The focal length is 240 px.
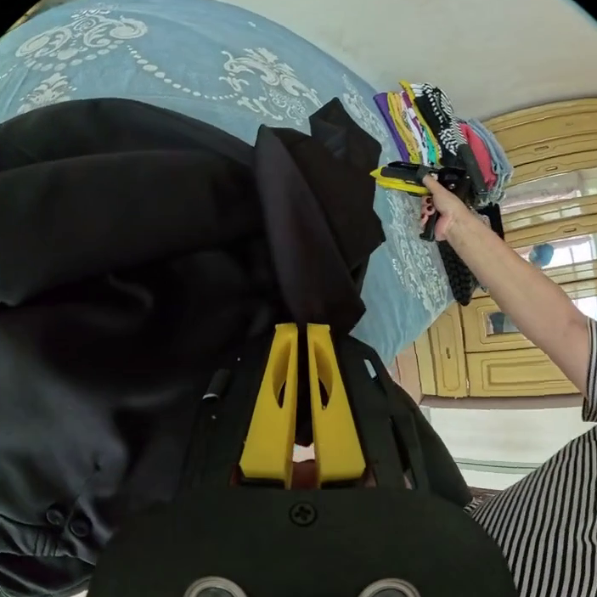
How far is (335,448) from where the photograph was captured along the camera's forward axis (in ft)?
0.202

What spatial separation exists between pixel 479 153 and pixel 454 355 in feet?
3.938

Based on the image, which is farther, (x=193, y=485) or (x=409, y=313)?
(x=409, y=313)

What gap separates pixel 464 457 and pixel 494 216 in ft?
5.387

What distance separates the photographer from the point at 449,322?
134.7 cm

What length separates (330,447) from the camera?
0.203ft

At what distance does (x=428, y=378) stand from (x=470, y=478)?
926mm

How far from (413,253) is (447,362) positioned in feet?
4.139

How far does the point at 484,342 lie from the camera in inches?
47.16

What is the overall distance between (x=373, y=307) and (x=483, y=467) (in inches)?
75.14

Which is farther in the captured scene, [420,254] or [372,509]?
[420,254]

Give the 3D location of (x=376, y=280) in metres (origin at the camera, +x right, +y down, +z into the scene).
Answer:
(0.123, -0.030, 0.366)

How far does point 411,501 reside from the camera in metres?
0.040

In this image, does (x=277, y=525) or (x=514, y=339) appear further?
(x=514, y=339)

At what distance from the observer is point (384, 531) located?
0.115 feet

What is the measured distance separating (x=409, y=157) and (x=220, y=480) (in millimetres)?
885

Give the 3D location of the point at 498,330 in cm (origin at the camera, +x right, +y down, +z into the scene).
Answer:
(120.3, 15.0, 113.0)

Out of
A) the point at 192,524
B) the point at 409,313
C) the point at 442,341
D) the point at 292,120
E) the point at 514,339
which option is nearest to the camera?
the point at 192,524

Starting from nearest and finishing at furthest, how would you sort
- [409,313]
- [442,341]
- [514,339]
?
[409,313] < [514,339] < [442,341]

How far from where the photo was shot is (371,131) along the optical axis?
0.554m

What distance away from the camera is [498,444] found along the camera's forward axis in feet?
3.550

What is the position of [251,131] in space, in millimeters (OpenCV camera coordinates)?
(-59, -215, 265)

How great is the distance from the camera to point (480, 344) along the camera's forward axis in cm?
121.9
